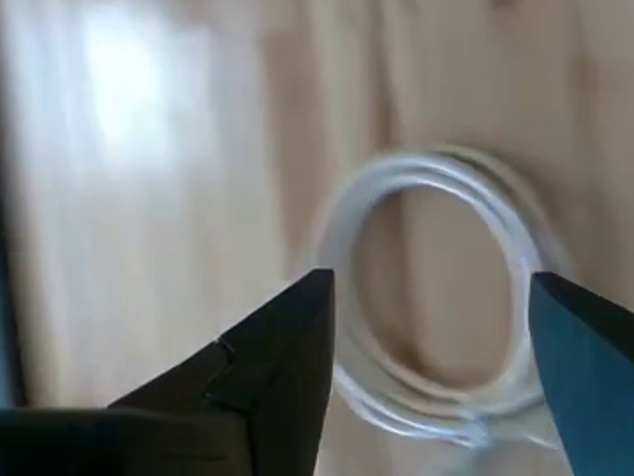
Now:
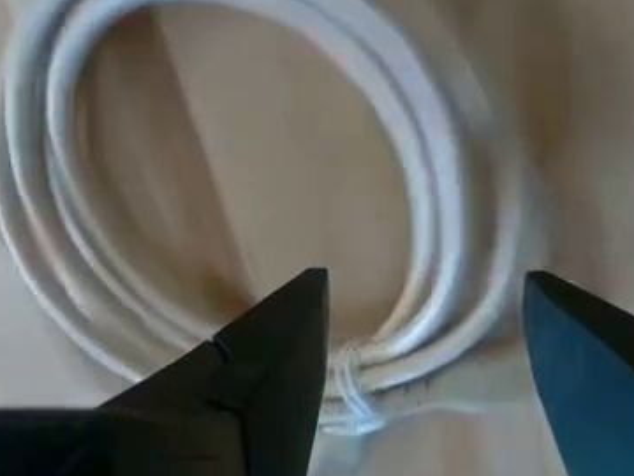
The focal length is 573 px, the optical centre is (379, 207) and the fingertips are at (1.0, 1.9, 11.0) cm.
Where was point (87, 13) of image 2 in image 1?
[371, 193]
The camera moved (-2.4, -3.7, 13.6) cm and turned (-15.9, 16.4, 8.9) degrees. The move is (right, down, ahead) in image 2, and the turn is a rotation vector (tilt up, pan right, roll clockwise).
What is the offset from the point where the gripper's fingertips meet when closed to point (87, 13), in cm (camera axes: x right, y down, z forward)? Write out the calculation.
In image 1: (371, 193)
Lens distortion: small
Corrected for the turn = (371, 193) rotated by (15.9, -16.4, -8.9) degrees = (181, 39)
Disparity in x = 181 - 87 = 94 px
Pixels from centre = 181 - 379 = -198 px
Depth = (focal length · move right - pixels from centre · move ahead) / disparity = (573 · (-2.4) - (-198) · 13.6) / 94 = (-1375.2 - (-2692.8)) / 94 = 1317.6 / 94 = 14.0 cm
Right of the camera ≈ -7.3 cm
Down from the camera ≈ -4.8 cm
Offset = (right, down, depth) - fingertips = (-7.3, -4.8, 14.0) - (1.0, 1.9, 11.0) = (-8.3, -6.7, 3.0) cm
Would the fingertips close on that exact spot? no
